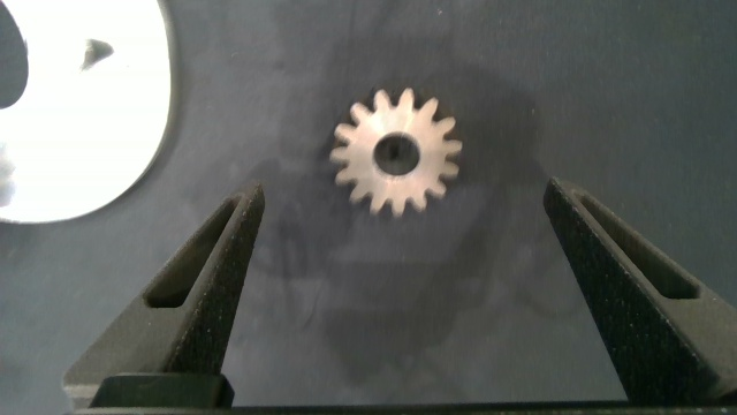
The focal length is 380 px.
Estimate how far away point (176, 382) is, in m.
0.06
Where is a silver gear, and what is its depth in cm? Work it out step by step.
Pixel: (405, 121)
Edge pixels: (388, 201), (405, 89)
Apparent size = √((405 - 388)² + (201 - 89)²) = 113 px
Real size ≈ 3.8 cm
Depth = focal length × real size / apparent size = 380 × 3.8 / 113 = 12.8 cm
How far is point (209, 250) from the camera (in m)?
0.09
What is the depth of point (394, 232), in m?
0.16
